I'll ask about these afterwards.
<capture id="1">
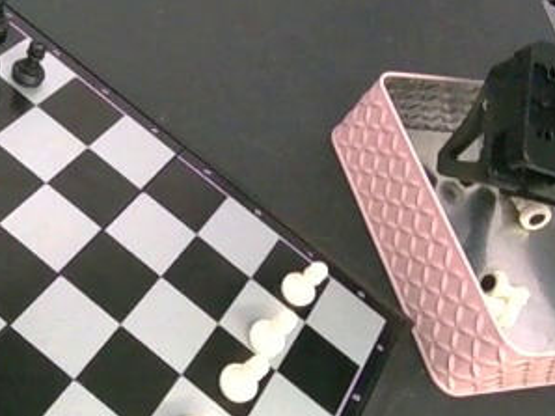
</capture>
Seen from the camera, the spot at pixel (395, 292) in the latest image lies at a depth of 0.394 metres.
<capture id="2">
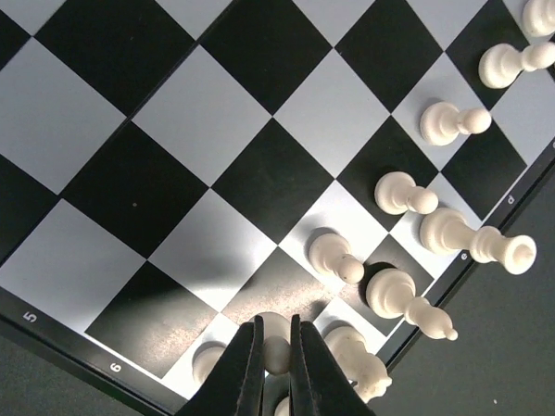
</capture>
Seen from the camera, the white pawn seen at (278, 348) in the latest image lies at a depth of 0.085 metres.
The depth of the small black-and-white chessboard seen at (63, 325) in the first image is 0.274 metres.
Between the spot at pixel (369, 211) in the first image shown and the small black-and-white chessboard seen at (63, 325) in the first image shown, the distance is 0.197 metres.
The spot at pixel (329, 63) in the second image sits 0.124 metres from the camera.
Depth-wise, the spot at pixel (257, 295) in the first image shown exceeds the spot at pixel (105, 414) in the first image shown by 0.068 metres.
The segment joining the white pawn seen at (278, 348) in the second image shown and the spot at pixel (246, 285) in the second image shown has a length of 0.046 metres.
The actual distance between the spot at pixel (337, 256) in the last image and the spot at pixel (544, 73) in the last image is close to 0.117 metres.
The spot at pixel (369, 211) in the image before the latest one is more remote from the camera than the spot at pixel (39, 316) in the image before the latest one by 0.144 metres.
